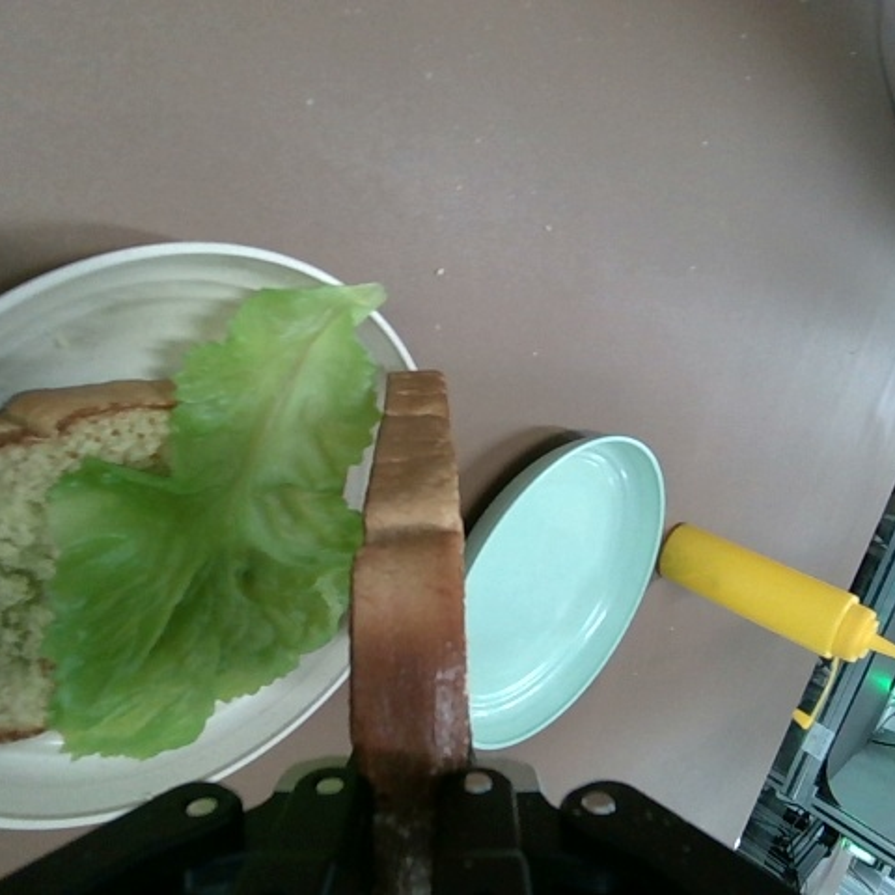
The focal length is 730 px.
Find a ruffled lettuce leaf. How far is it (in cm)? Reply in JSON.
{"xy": [204, 573], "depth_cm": 20.9}
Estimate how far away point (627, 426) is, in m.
0.470
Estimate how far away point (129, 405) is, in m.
0.208
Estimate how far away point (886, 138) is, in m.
0.632
